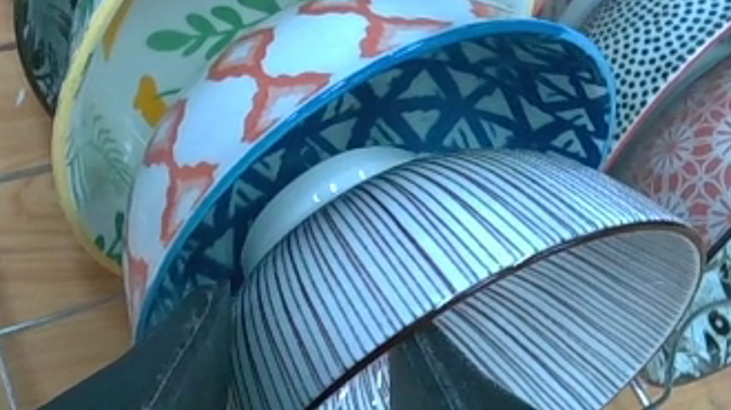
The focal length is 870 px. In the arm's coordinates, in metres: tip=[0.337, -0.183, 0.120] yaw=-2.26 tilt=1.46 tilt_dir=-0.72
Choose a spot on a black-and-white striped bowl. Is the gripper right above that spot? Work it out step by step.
Black-and-white striped bowl: pixel (574, 302)
Going straight down, the gripper lands at: (310, 317)
Offset right in the image ≈ 0.069 m
Offset up in the image ≈ 0.026 m
Image right, in the arm's axes = (cos(yaw), sin(yaw)) = (cos(-2.26), sin(-2.26)) = (-0.636, -0.772)
Image up, in the arm's axes = (-sin(yaw), cos(yaw)) = (0.772, -0.636)
Move = offset right × image right + offset up × image up = 0.069 × (-0.636, -0.772) + 0.026 × (0.772, -0.636) = (-0.024, -0.070) m
Target = tip + move = (0.337, -0.183) + (-0.024, -0.070) = (0.313, -0.253) m
Length of the move = √((-0.024)² + (-0.070)²) = 0.074 m
Lined up (within 0.02 m)? 0.074 ≥ 0.02, so no
